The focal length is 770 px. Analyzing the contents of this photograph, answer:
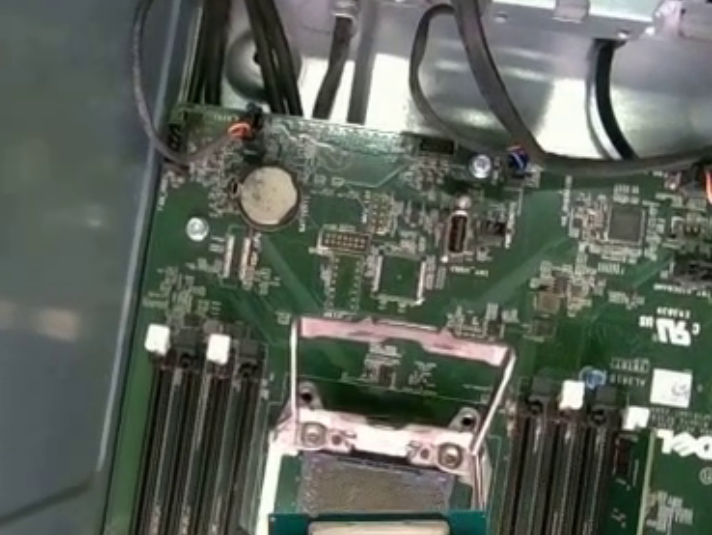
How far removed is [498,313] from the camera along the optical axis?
263 mm

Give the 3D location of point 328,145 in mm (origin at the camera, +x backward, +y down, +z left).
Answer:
(-271, -42, 10)

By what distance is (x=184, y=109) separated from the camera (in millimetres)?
276

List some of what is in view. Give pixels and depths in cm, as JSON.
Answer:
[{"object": "socket", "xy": [373, 479], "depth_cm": 25.3}, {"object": "green circuit board", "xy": [645, 240], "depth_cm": 26.5}, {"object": "cover", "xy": [404, 364], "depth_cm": 26.1}]

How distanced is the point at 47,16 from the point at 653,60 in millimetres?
211

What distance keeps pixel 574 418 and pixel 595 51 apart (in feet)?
0.44

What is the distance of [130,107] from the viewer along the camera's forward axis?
0.788 ft

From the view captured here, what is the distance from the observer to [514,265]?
0.869ft

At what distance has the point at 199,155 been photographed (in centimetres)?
25.8

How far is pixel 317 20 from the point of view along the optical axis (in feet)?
0.97

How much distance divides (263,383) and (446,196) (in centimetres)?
9.1

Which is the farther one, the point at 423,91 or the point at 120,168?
the point at 423,91

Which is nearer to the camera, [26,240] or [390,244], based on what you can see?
[26,240]

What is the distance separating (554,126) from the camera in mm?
284

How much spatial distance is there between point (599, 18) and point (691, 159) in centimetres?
8.8

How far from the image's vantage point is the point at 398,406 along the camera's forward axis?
0.26 meters

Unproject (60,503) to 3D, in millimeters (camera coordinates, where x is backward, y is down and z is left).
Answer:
(-222, 71, 89)

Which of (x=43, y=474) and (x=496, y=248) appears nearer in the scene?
(x=43, y=474)
